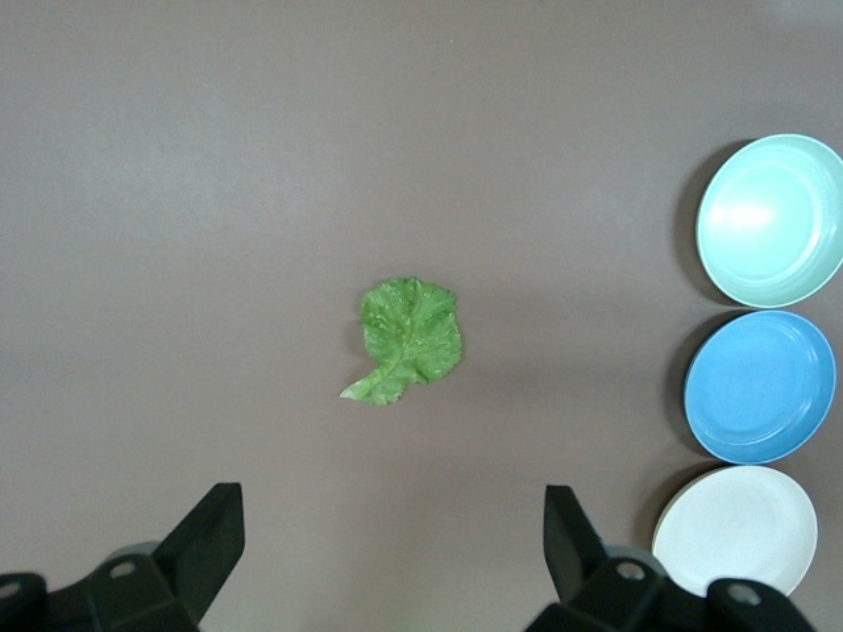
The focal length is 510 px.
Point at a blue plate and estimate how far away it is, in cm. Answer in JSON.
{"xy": [761, 378], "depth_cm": 64.3}
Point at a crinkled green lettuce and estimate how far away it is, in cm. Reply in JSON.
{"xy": [411, 332], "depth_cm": 58.4}
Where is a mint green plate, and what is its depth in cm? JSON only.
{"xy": [771, 210], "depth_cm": 60.3}
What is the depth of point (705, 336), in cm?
63.4
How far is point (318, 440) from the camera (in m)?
0.61
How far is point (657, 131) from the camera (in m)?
0.58
